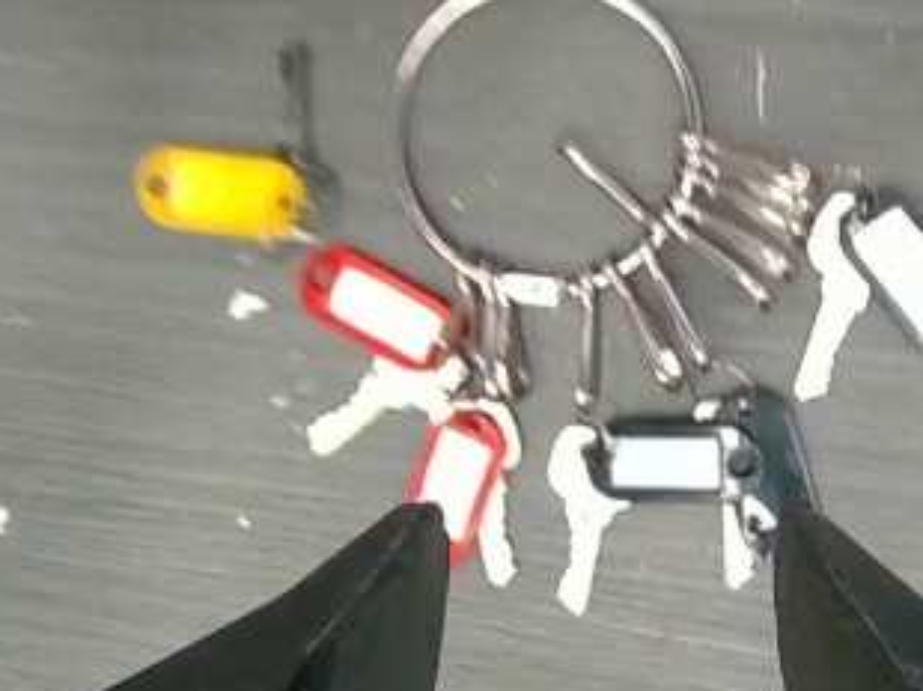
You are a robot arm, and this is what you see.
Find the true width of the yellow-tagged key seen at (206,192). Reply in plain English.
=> Around 23 millimeters across.
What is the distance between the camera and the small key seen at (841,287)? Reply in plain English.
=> About 304 millimeters.
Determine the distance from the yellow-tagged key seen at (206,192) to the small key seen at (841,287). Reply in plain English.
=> Roughly 173 millimeters.
